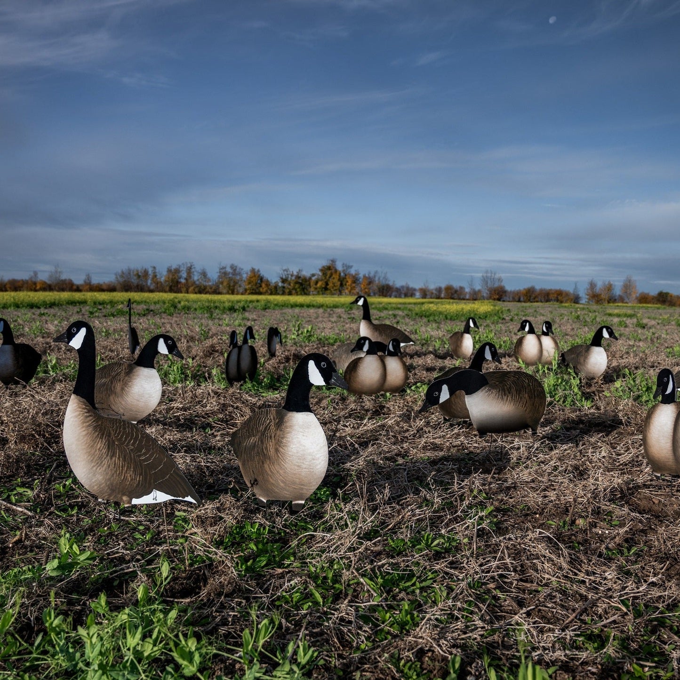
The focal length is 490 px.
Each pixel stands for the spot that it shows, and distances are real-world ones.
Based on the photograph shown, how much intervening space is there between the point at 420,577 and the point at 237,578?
4.01ft

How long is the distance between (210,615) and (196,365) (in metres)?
6.93

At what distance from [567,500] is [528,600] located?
1.57 metres

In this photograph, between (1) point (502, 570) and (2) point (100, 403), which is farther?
(2) point (100, 403)

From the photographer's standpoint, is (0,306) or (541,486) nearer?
(541,486)

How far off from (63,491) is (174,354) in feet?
7.70

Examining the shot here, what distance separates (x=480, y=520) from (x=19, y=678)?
3.24 meters

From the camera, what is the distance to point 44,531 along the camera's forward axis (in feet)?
12.7

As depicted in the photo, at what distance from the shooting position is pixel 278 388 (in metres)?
8.47

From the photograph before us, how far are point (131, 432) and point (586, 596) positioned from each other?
11.6ft

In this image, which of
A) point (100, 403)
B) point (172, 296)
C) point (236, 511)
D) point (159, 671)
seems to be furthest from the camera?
point (172, 296)

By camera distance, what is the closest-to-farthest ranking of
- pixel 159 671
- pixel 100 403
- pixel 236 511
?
pixel 159 671, pixel 236 511, pixel 100 403

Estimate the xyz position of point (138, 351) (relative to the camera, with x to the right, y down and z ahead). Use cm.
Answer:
(-456, 25, 1101)

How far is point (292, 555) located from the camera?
352cm

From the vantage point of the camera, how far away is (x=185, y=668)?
8.04 ft

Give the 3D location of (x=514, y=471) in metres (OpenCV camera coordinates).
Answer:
(1.79, 1.36, 5.02)

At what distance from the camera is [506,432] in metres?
5.97

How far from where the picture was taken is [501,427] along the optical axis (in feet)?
18.6

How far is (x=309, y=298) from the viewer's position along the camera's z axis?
48594mm

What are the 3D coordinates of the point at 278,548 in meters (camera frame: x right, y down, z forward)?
(-0.46, 1.55, 3.63)

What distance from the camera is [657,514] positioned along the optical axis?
171 inches

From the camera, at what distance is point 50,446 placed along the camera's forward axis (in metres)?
5.61
